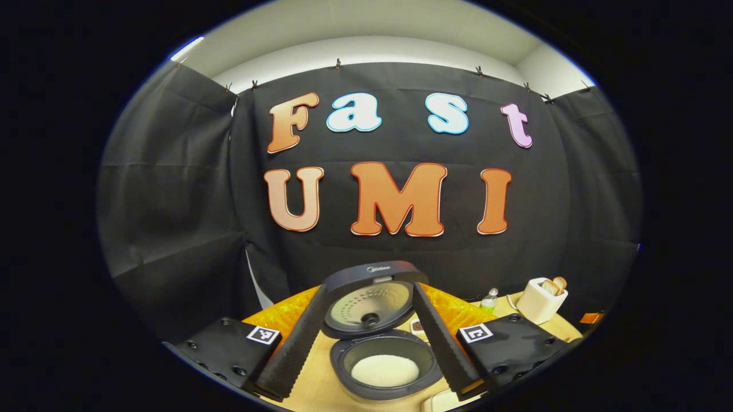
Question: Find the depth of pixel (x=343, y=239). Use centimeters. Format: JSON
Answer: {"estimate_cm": 75.6}

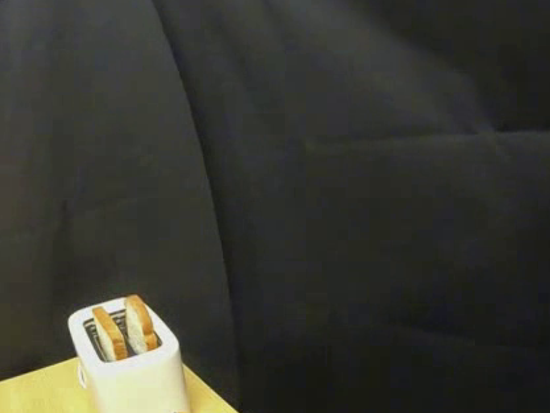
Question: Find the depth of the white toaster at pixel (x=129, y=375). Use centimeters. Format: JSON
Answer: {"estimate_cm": 43.0}

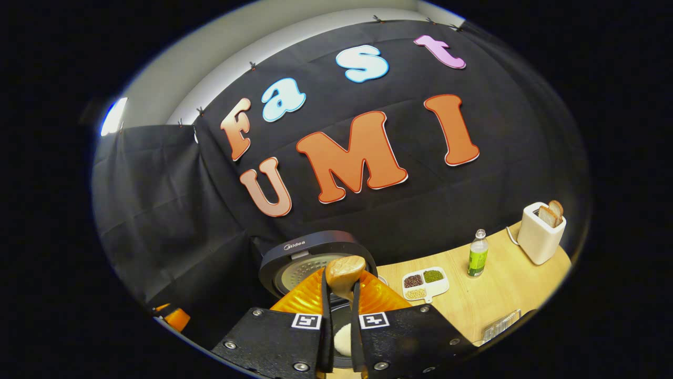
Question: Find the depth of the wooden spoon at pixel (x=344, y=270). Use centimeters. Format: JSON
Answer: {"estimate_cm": 11.1}

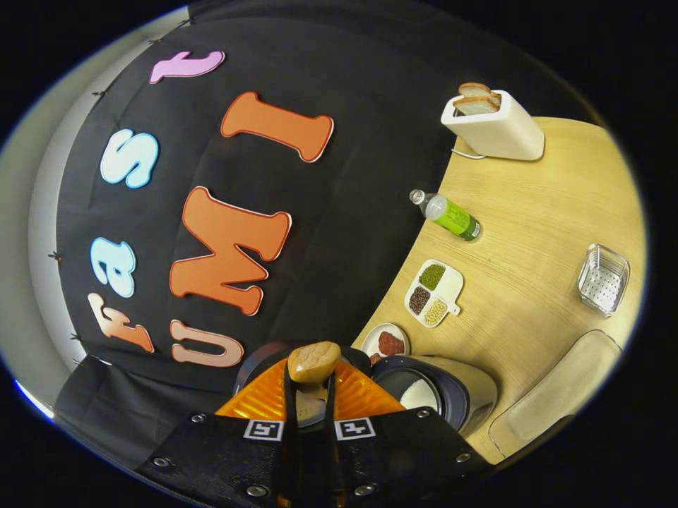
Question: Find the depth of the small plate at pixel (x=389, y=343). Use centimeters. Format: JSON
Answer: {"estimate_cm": 61.2}

